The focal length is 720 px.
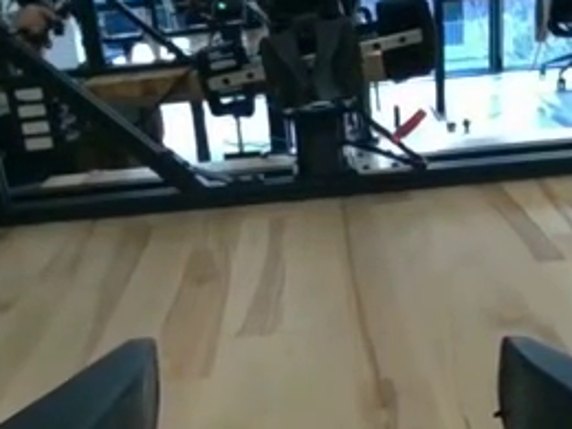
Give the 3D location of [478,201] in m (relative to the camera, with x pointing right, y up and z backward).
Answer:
(0.183, 0.012, -0.690)

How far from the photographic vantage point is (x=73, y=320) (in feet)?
1.737

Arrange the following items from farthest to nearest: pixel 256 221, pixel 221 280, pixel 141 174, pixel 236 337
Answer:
pixel 141 174 → pixel 256 221 → pixel 221 280 → pixel 236 337

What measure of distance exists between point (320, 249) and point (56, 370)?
24.4 cm

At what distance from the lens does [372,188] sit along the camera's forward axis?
75.4cm

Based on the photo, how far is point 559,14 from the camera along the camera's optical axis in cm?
405.0

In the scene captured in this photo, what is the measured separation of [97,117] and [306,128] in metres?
0.216

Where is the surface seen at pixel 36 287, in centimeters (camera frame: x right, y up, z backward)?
(-21.0, -6.1, -60.1)

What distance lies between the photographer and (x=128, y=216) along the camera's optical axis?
0.757 metres

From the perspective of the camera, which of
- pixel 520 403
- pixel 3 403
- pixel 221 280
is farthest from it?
pixel 221 280

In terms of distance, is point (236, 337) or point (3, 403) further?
point (236, 337)

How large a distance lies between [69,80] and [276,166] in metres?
0.236

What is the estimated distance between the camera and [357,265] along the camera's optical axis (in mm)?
571

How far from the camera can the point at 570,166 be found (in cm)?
75.5

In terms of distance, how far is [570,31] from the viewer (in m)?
4.079

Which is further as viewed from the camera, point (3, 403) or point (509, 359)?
point (3, 403)

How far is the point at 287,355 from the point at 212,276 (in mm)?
152

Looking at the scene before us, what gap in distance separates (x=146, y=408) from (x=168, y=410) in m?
0.327

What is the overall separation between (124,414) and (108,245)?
0.616 meters

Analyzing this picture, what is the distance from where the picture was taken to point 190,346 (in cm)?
47.3

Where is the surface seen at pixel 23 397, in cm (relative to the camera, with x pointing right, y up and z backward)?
(-16.1, -11.2, -43.3)

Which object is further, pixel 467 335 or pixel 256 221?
pixel 256 221

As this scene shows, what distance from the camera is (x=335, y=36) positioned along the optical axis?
1.844 ft
